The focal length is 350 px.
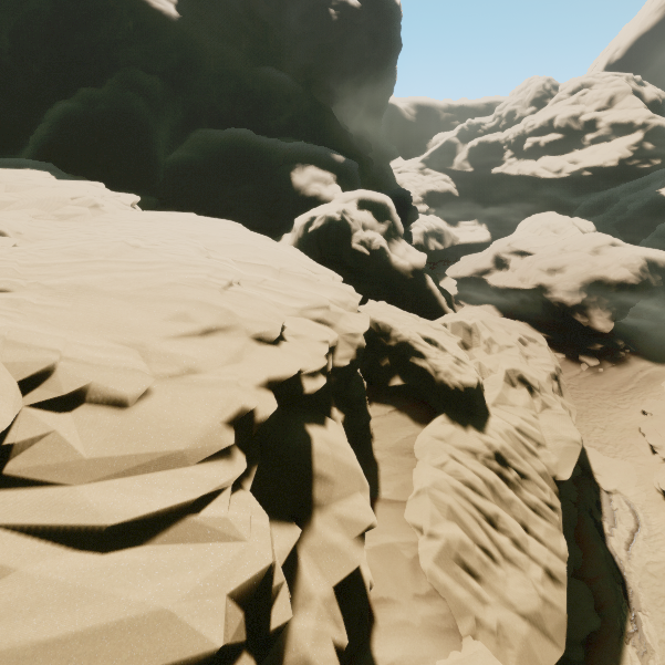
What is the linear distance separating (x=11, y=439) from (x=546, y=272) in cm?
3288

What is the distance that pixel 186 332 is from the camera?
276 inches

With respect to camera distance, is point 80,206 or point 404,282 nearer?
point 80,206

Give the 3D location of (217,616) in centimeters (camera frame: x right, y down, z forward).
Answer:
(-128, 317, 390)

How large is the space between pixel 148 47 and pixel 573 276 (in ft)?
128

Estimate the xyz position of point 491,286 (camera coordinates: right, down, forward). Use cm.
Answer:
(1452, -422, 3232)

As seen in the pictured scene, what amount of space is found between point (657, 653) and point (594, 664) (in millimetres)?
2150

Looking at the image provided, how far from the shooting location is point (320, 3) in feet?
128

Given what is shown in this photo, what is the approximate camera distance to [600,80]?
4927 centimetres

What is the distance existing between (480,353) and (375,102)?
38.7 m

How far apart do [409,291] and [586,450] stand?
1264cm

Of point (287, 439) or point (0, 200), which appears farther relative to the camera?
point (0, 200)

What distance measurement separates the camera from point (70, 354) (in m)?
5.73

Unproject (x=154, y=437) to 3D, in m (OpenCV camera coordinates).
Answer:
(-2.63, 1.55, 5.20)

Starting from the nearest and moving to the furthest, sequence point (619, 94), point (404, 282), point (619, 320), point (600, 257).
point (404, 282), point (619, 320), point (600, 257), point (619, 94)

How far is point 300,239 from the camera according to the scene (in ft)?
67.7

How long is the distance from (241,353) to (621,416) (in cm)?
2286

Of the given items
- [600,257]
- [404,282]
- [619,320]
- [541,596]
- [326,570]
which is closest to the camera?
[326,570]

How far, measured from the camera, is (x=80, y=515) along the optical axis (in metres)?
4.23

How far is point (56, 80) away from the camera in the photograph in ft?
90.1

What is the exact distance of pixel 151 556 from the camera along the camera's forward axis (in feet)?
13.8

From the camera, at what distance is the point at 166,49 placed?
2999 cm

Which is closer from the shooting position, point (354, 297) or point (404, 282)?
point (354, 297)
